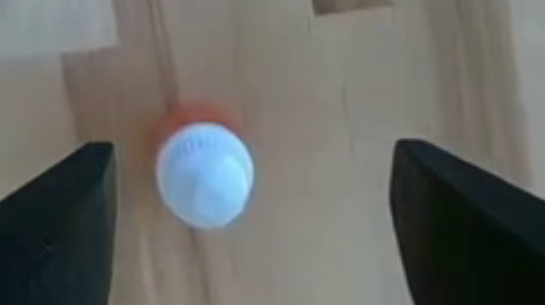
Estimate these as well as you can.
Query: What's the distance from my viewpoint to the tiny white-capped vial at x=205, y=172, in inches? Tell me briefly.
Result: In camera coordinates, the tiny white-capped vial at x=205, y=172 has a depth of 5.1 inches.
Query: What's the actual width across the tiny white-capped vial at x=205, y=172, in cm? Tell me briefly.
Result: The true width of the tiny white-capped vial at x=205, y=172 is 1.7 centimeters.
